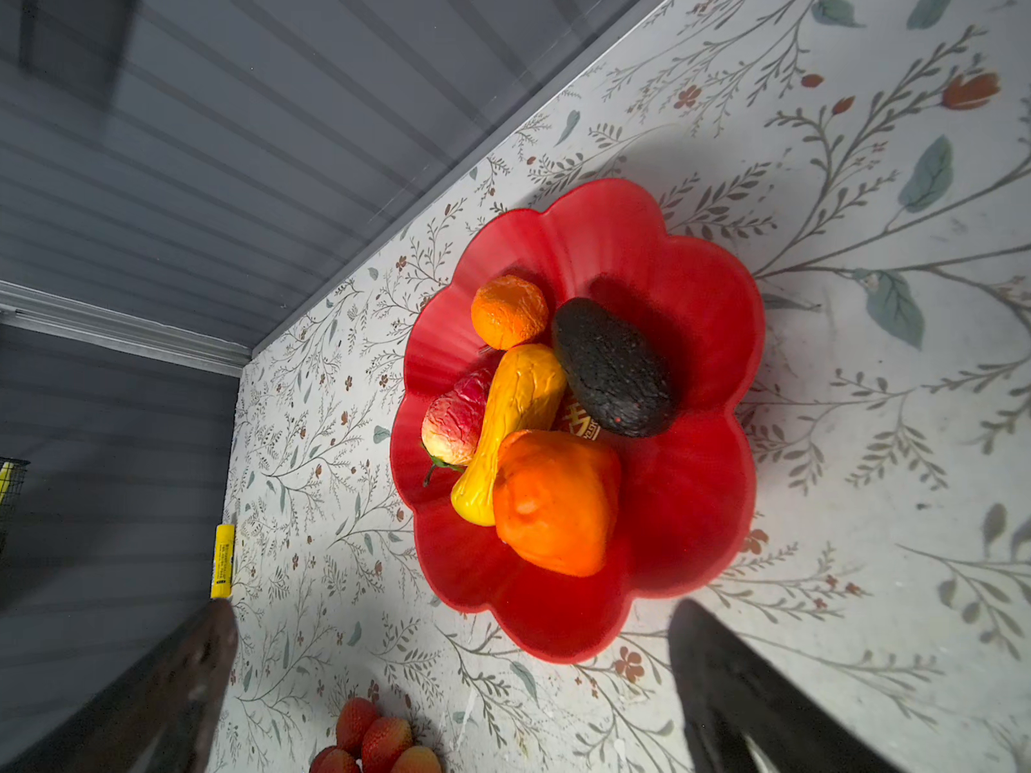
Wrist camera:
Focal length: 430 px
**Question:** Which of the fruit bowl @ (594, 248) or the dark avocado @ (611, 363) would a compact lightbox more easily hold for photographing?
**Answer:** the dark avocado

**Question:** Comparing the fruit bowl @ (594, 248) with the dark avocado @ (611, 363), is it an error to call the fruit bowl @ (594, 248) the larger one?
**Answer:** no

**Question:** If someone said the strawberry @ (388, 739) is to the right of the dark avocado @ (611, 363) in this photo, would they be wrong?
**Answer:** yes

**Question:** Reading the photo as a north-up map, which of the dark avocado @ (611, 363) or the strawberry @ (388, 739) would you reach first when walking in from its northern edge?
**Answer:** the dark avocado

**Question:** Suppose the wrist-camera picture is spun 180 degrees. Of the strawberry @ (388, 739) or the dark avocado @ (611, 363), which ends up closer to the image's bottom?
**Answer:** the dark avocado

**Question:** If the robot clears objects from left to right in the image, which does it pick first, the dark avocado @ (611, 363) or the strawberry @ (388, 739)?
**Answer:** the strawberry

